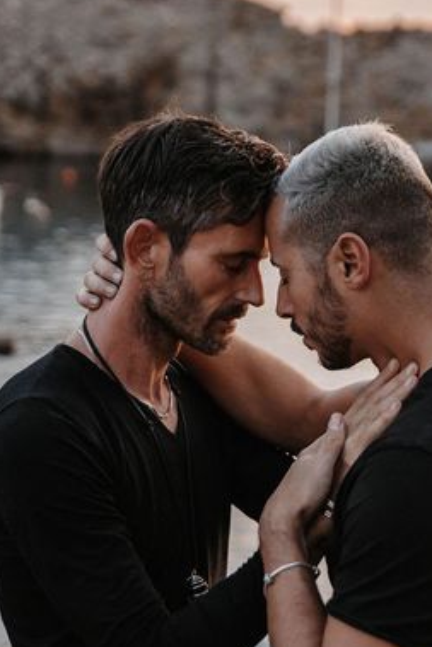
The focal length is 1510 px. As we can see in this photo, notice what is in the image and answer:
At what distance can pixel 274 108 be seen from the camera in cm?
7345

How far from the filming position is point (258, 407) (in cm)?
349

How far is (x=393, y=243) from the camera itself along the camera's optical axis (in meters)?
2.73

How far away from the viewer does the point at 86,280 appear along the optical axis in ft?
11.1

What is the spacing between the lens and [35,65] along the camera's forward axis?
68.8 meters

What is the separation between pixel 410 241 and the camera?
274 cm

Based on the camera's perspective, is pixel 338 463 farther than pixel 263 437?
No

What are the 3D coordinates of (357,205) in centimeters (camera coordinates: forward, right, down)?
(273, 26, -21)

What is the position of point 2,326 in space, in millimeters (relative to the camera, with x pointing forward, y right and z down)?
(22123, -3118, 50)

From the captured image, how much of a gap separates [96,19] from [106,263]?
6982cm

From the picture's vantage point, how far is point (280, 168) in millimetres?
3124

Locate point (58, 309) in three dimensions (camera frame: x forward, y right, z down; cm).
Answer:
(2392, -248, -22)

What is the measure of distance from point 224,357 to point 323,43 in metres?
77.7

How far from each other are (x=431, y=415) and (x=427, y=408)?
27 millimetres

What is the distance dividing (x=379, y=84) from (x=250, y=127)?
10526mm

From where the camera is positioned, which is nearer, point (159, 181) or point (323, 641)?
point (323, 641)

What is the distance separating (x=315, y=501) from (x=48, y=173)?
183 ft

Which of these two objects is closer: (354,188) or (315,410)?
(354,188)

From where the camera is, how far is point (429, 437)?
244 cm

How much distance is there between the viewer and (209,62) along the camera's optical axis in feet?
240

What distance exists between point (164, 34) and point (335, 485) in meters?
70.6
